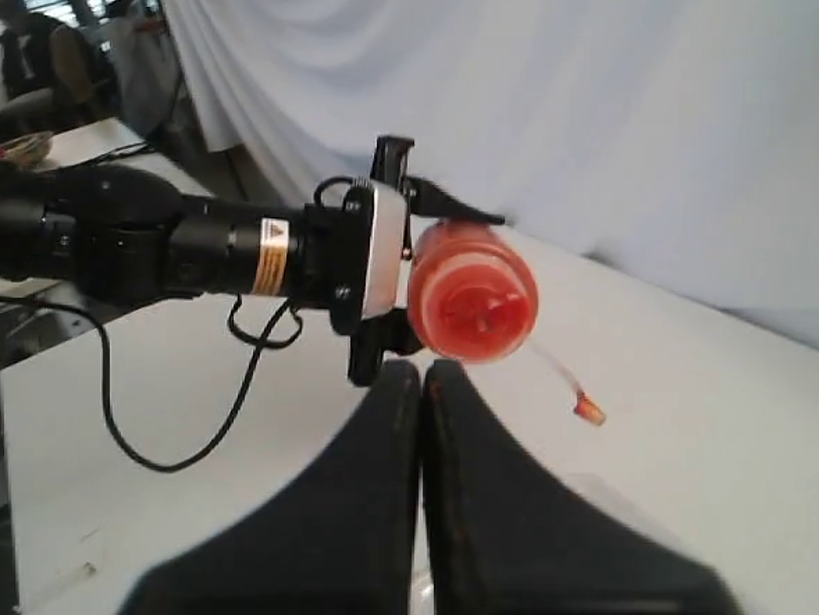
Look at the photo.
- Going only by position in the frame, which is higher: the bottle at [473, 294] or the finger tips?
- The bottle at [473, 294]
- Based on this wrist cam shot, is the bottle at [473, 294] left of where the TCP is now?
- No
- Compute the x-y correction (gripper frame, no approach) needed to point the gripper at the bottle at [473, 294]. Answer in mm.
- Right by 32 mm, down by 64 mm
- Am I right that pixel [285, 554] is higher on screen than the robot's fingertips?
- No
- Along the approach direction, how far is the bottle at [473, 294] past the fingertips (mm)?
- 210 mm
